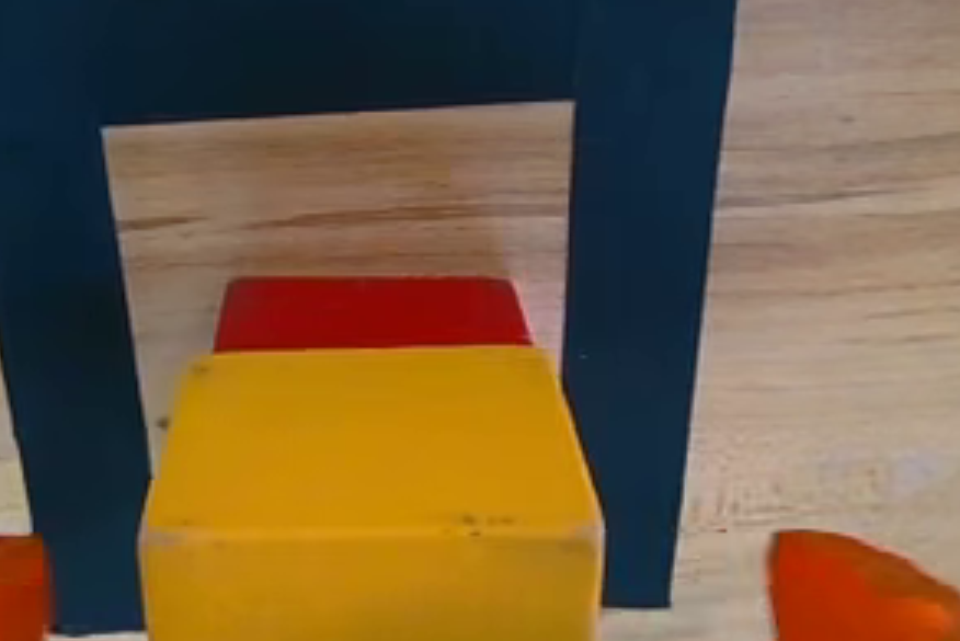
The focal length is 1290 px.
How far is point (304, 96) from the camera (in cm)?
16.8
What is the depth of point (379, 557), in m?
0.110
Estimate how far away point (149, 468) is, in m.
0.197
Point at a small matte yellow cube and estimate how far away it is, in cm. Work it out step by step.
Location: (369, 544)
Endpoints: (146, 601), (596, 601)
Size in pixels = 596 − 146 = 450 px
Real size ≈ 3.9 cm
Depth = focal length × real size / size in pixels = 1290 × 3.9 / 450 = 11.2 cm
